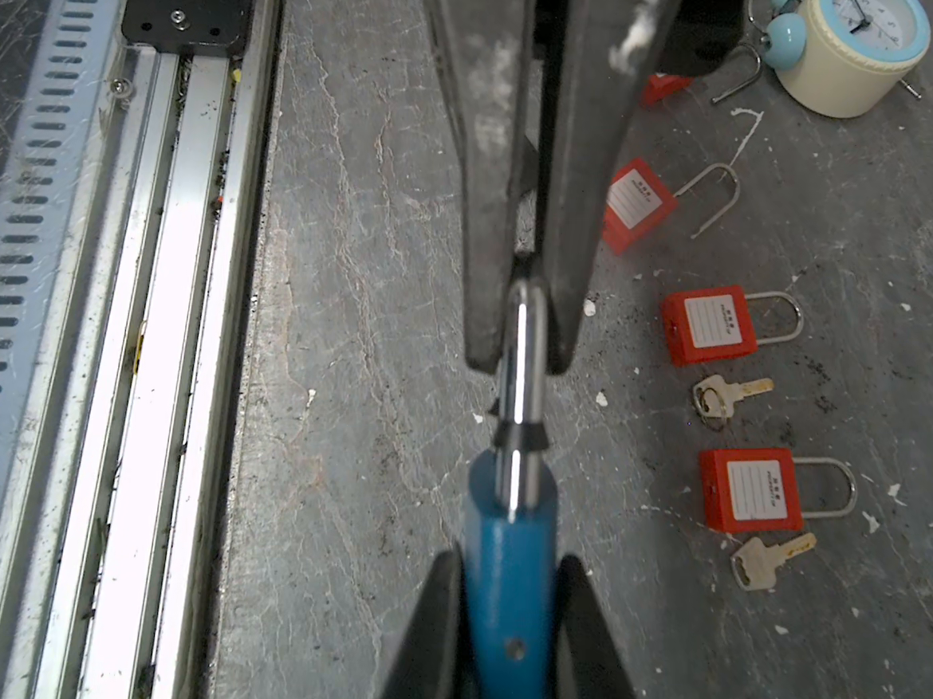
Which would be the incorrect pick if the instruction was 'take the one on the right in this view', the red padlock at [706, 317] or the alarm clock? The red padlock.
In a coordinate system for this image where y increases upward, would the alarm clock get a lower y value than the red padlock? No.
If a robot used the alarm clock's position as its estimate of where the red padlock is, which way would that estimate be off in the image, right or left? Right.
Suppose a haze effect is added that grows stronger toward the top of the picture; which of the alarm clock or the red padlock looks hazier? The alarm clock.
